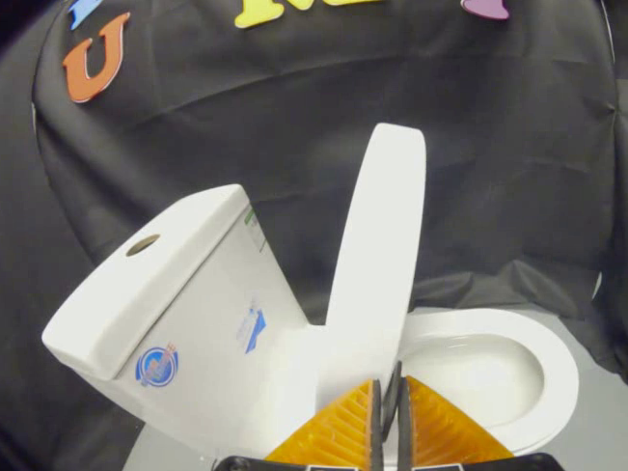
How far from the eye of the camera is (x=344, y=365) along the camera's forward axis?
13.2 centimetres

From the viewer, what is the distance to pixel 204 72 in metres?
0.74

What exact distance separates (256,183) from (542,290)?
1148 millimetres

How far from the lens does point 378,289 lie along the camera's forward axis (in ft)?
0.43

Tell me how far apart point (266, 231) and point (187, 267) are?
0.75m

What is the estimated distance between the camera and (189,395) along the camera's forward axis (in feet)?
0.86

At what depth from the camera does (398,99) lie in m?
0.75

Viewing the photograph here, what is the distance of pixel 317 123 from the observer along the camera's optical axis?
823mm

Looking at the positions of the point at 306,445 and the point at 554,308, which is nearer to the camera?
the point at 306,445

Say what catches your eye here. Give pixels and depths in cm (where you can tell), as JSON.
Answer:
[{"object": "open bowl", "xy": [485, 371], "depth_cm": 47.1}, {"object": "seat ring", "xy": [552, 371]}, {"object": "tank", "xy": [200, 342], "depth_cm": 30.8}]

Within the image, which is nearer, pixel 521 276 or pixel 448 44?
pixel 448 44

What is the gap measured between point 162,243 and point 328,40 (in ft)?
2.32

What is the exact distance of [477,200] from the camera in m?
0.89

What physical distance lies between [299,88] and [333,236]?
567 mm

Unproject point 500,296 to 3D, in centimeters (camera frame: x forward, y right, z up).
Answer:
(103.7, 72.0, -27.3)

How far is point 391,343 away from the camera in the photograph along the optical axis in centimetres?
12.7

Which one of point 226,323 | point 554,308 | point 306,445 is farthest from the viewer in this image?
point 554,308

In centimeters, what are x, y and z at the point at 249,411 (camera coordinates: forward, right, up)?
(34.8, -10.4, -26.2)
